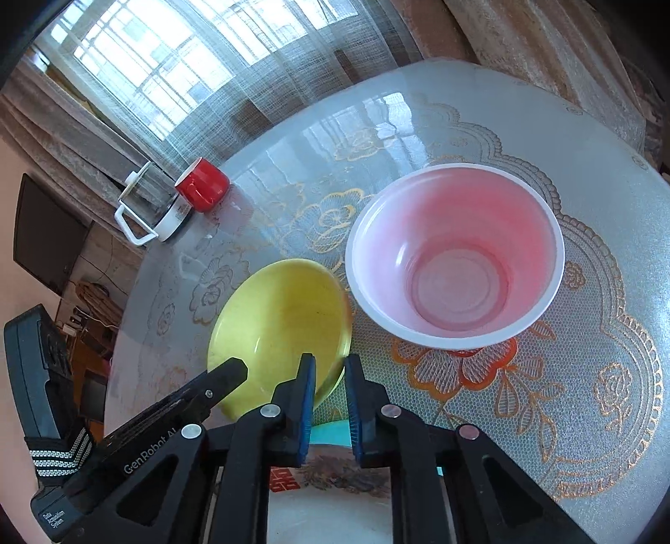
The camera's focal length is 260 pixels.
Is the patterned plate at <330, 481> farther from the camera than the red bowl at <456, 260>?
nope
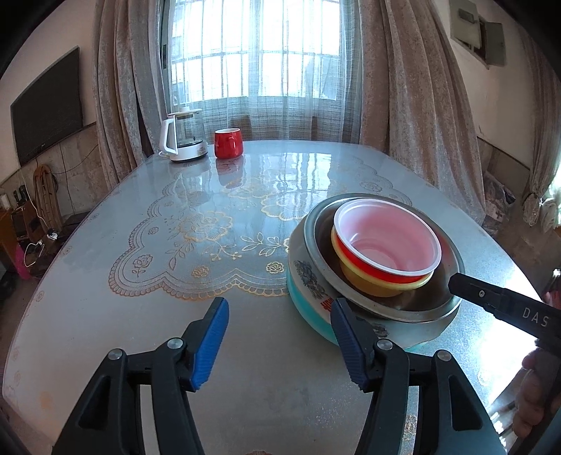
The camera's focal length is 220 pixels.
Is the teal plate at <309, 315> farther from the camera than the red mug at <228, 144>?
nope
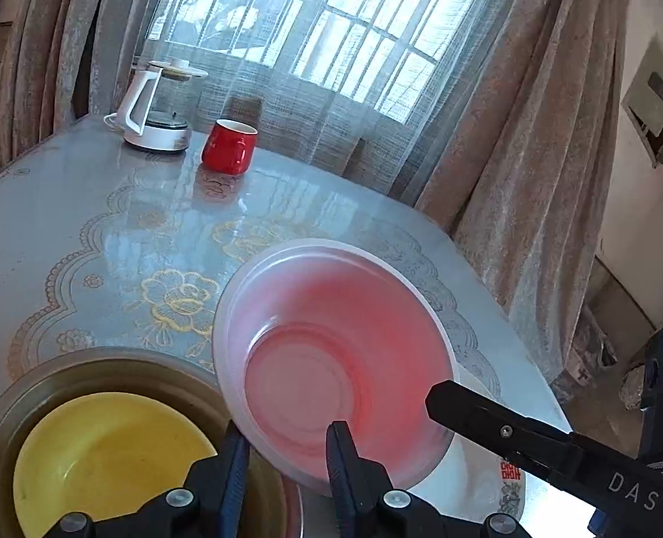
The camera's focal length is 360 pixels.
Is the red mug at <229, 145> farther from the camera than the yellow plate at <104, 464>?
yep
